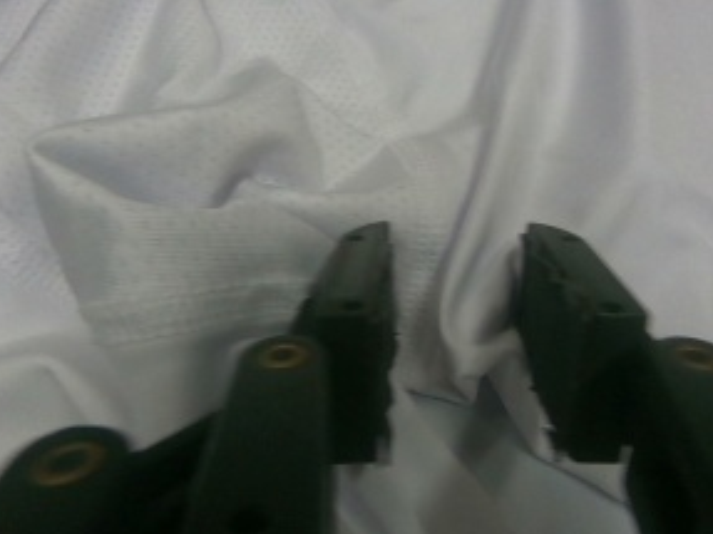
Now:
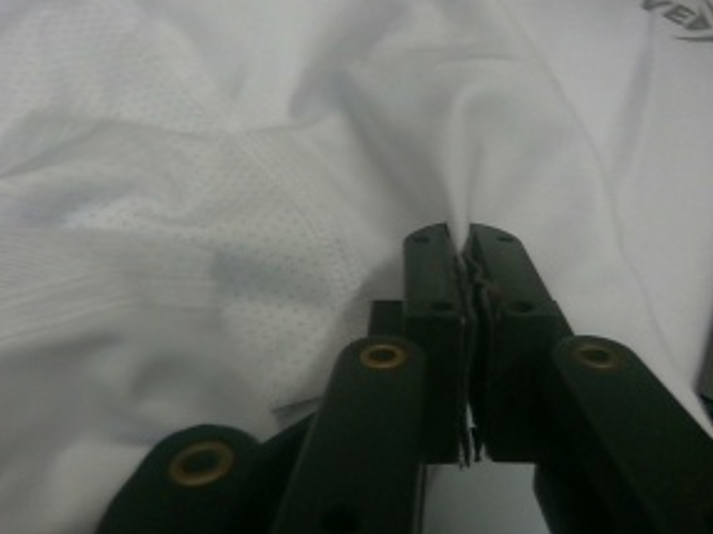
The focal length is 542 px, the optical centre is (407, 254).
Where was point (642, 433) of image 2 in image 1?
on the gripper
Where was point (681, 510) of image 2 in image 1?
on the gripper
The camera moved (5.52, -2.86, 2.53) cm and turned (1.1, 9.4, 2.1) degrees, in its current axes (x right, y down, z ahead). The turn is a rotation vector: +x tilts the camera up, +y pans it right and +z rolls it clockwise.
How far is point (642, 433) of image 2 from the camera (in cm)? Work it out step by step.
Match in image 1: it moves with the camera, so can't triangulate
Depth: about 6.0 cm
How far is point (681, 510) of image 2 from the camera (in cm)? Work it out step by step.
Match in image 1: it moves with the camera, so can't triangulate
Depth: about 5.0 cm
